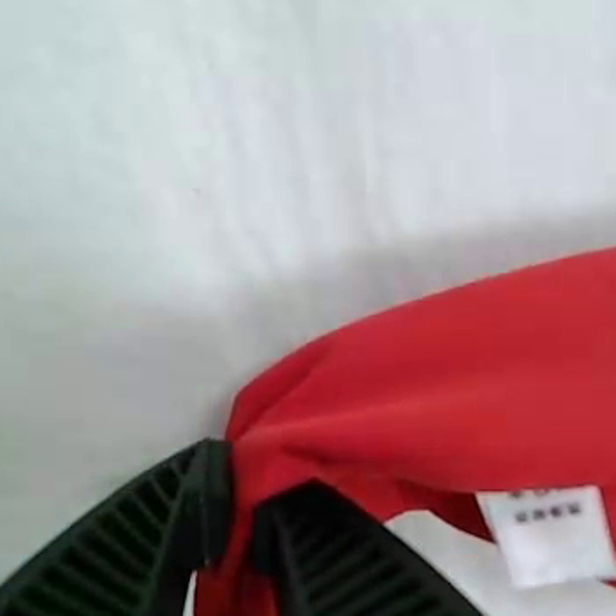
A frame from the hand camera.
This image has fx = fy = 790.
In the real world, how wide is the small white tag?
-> 1.8 cm
